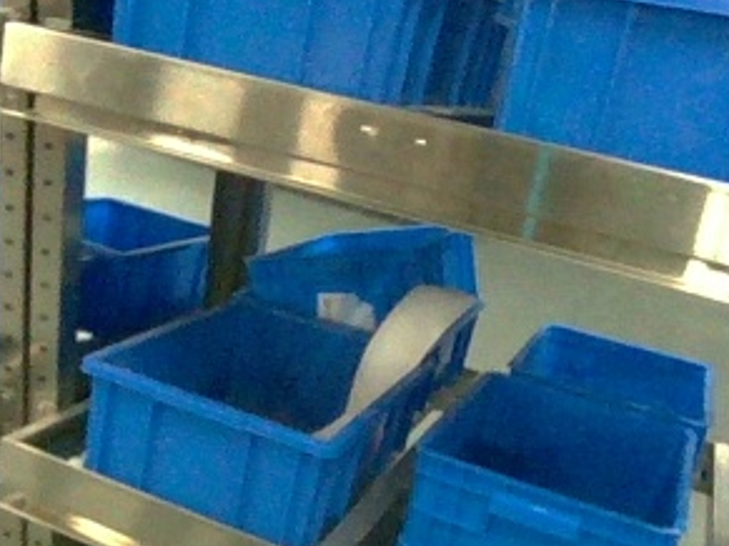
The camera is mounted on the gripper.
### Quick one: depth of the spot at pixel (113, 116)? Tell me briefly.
It's 112.8 centimeters away.

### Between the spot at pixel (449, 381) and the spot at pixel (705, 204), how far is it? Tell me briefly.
~107.9 centimeters

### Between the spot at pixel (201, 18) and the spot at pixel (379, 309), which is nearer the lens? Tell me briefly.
The spot at pixel (201, 18) sits closer.

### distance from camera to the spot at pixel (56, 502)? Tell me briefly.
131.2 centimeters or so.

